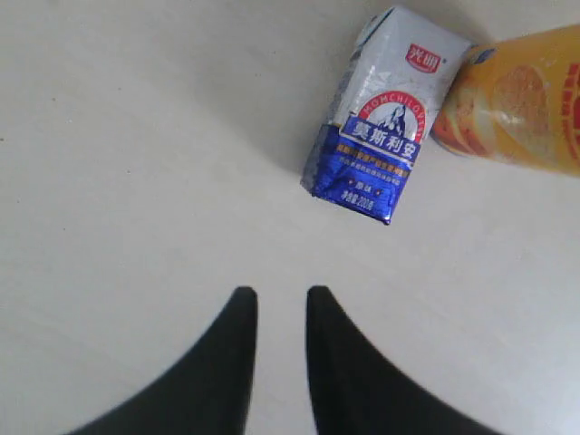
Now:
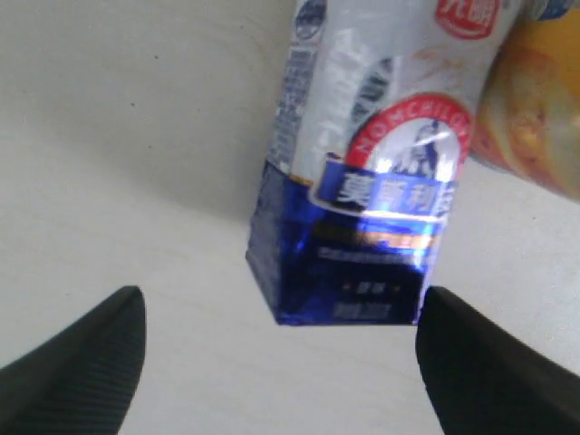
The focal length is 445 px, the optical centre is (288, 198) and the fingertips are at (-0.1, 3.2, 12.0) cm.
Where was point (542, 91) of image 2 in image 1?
[473, 93]
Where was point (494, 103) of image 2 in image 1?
[450, 104]
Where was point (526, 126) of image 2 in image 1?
[464, 112]
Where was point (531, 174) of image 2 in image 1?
[469, 143]
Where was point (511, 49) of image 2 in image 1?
[460, 77]
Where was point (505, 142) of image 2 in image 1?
[455, 124]
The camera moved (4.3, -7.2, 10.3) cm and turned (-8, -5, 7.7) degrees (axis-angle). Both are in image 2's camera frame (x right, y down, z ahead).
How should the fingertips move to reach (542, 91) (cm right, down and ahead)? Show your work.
Match in image 1: (473, 93)
Lens distortion: small
Corrected for the turn = (473, 93) rotated by (8, 5, -7.7) degrees = (509, -11)
Parallax in y = -11 - 91 = -102 px
Pixels from centre = -11 - 198 = -209 px
Depth = (focal length * move down - pixels from centre * move ahead) / parallax = (445 * (-7.2) - (-209) * 10.3) / (-102) = (-3204 - (-2152.7)) / (-102) = -1051.3 / (-102) = 10.3 cm
Right of the camera = (x - centre x) * depth / focal length = (542 - 288) * 10.3 / 445 = 5.9 cm
Down from the camera = (y - centre y) * depth / focal length = (91 - 198) * 10.3 / 445 = -2.5 cm
From the fingertips = (right, down, depth) - fingertips = (5.9, -2.5, 10.3) - (-0.1, 3.2, 12.0) = (6.0, -5.7, -1.7) cm
Between the fingers? no
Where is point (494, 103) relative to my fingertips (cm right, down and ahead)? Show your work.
Match in image 1: (450, 104)
Lens distortion: small
Corrected for the turn = (450, 104) rotated by (8, 5, -7.7) degrees = (484, 6)
Parallax in y = 6 - 103 = -97 px
Pixels from centre = 6 - 198 = -192 px
Depth = (focal length * move down - pixels from centre * move ahead) / parallax = (445 * (-7.2) - (-192) * 10.3) / (-97) = (-3204 - (-1977.6)) / (-97) = -1226.4 / (-97) = 12.6 cm
Right of the camera = (x - centre x) * depth / focal length = (494 - 288) * 12.6 / 445 = 5.8 cm
Down from the camera = (y - centre y) * depth / focal length = (103 - 198) * 12.6 / 445 = -2.7 cm
From the fingertips = (right, down, depth) - fingertips = (5.8, -2.7, 12.6) - (-0.1, 3.2, 12.0) = (5.9, -5.9, 0.6) cm
Between the fingers? no
